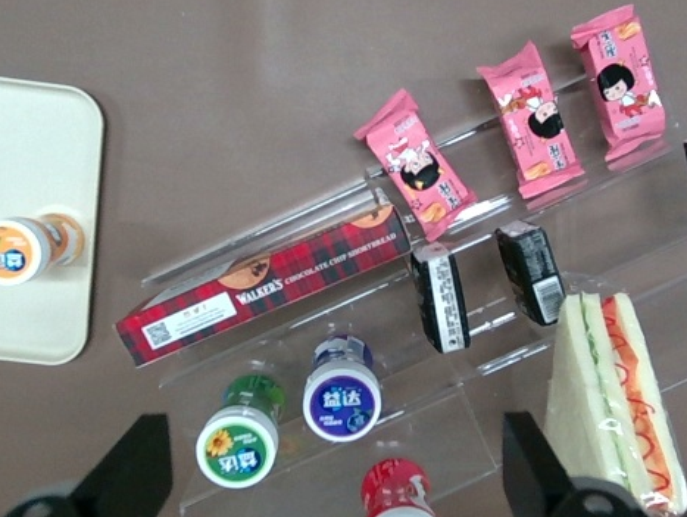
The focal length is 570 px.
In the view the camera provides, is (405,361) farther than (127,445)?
Yes

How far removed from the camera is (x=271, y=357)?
22.01 inches

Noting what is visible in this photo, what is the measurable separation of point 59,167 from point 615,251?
1.787 ft

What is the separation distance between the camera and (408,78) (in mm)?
527

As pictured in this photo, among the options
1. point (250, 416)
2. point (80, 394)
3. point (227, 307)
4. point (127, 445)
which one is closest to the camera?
point (127, 445)

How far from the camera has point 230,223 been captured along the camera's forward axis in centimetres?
55.1

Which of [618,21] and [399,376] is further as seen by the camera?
[399,376]

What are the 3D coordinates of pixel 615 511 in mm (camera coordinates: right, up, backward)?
(45, -42, -93)

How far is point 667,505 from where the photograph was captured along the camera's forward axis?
32.4 cm

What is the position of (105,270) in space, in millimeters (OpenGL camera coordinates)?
(-229, -11, -561)

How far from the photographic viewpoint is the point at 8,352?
573 millimetres

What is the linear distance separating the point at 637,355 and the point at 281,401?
0.902 feet

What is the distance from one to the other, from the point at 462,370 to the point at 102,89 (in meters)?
0.440

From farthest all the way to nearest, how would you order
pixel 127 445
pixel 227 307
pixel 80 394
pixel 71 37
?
pixel 80 394, pixel 71 37, pixel 227 307, pixel 127 445

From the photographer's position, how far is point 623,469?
1.089ft

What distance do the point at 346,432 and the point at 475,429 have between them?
228 millimetres

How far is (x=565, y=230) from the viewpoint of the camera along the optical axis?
0.549 m

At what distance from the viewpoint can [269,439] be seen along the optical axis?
405 mm

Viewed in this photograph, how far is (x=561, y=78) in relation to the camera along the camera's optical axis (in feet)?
1.719

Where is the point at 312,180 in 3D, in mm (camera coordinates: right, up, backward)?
(-29, 75, -544)

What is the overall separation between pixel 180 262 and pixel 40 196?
0.144 meters

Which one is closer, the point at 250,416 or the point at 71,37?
the point at 250,416

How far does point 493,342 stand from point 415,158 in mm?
212
